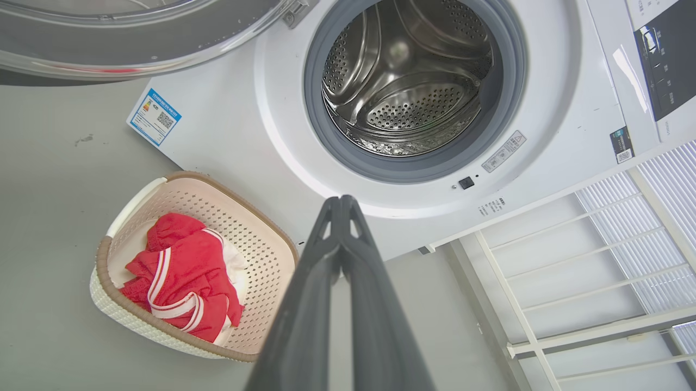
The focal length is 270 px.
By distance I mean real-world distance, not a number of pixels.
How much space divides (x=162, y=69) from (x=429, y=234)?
0.53m

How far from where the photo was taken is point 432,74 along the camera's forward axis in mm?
753

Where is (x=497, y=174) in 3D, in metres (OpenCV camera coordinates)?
(0.281, -0.024, 0.490)

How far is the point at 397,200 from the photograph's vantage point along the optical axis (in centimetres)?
56.0

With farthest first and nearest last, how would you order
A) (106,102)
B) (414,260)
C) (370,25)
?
1. (414,260)
2. (370,25)
3. (106,102)

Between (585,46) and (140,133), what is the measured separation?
77.7 cm

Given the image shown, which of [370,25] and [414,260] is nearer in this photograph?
[370,25]

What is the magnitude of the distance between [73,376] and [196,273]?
19.7 centimetres

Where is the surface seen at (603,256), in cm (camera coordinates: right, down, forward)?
(149.8, 39.9, 147.7)

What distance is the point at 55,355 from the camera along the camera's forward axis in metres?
0.33

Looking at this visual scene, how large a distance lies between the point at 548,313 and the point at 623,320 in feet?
1.18

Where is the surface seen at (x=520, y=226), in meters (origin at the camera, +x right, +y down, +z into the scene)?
(1.143, 0.255, 1.725)

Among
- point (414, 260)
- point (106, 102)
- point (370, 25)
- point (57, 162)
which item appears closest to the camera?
point (57, 162)

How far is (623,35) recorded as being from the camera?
0.34m

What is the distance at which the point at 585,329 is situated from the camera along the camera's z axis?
1451 mm

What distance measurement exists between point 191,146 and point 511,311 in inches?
79.16

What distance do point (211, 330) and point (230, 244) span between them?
0.16 m

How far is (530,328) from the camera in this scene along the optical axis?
1607mm

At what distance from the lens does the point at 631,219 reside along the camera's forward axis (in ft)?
4.76

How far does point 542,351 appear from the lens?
5.006ft

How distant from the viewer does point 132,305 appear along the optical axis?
0.30m

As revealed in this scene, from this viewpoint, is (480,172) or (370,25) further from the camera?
(370,25)
